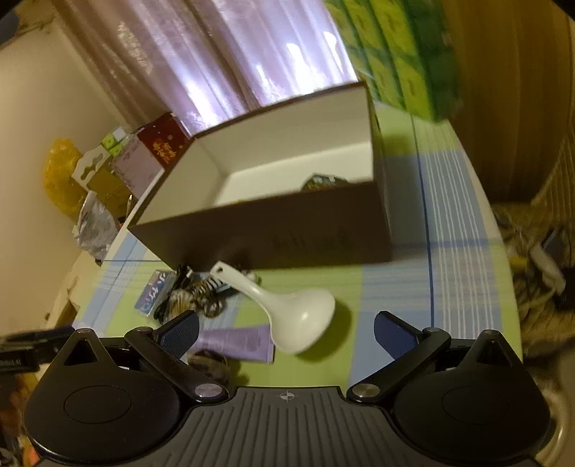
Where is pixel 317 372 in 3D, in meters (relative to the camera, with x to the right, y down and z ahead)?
(0.029, 0.120, 0.238)

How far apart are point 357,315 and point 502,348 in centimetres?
20.0

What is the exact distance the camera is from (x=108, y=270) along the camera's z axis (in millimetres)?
544

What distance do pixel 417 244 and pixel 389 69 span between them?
352 millimetres

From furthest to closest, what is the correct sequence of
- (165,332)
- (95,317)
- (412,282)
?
(95,317) → (412,282) → (165,332)

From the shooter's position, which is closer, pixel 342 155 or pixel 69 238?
pixel 342 155

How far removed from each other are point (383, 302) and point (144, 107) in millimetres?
2087

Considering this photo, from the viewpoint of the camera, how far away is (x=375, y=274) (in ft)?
0.916

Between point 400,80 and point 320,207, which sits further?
point 400,80

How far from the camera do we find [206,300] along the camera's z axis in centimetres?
33.8

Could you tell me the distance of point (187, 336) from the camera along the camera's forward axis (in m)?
0.112

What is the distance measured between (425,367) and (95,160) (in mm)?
1867

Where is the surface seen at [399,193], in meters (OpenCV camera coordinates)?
(0.150, -0.073, 0.332)

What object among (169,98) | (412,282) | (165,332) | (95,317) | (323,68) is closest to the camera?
(165,332)

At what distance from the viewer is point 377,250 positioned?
263 mm

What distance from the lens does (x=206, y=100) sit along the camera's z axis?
1444 mm

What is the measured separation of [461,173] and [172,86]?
5.714 feet

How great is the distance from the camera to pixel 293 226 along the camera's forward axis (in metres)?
0.260

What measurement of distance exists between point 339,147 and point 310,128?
0.062 meters

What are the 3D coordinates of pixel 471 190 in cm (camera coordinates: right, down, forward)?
(24.0, -7.5, 28.3)

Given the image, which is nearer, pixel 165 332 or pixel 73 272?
pixel 165 332

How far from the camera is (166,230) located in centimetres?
31.7

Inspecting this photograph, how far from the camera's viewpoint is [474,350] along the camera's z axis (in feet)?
0.215
